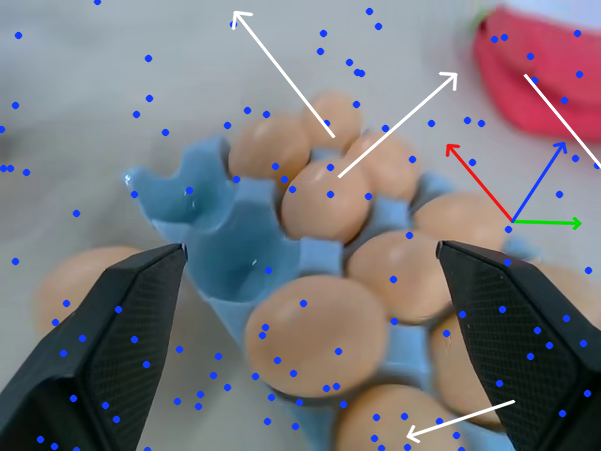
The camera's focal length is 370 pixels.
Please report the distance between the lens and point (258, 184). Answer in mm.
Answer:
191 mm
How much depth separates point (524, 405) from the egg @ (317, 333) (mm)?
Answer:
63 mm
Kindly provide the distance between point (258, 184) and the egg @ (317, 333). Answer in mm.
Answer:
89 mm
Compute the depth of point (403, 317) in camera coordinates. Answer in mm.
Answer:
147 mm
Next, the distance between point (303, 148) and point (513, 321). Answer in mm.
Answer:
152 mm
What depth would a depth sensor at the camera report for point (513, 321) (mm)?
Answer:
69 mm
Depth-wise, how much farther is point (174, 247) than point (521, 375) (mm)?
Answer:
29 mm
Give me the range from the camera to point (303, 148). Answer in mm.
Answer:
203 mm
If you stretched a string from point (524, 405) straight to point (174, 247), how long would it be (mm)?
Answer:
83 mm
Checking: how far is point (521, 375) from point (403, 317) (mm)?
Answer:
80 mm
